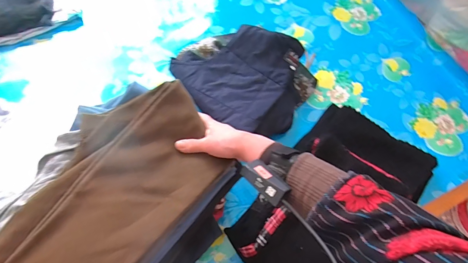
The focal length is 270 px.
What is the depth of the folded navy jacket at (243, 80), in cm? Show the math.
Endpoints: (174, 76), (315, 77)
Actual size ≈ 38.2 cm
Apparent size = sqrt((315 - 174)^2 + (77 - 76)^2) = 141 px
Distance = focal length * actual size / apparent size = 270 * 38.2 / 141 = 73.1 cm
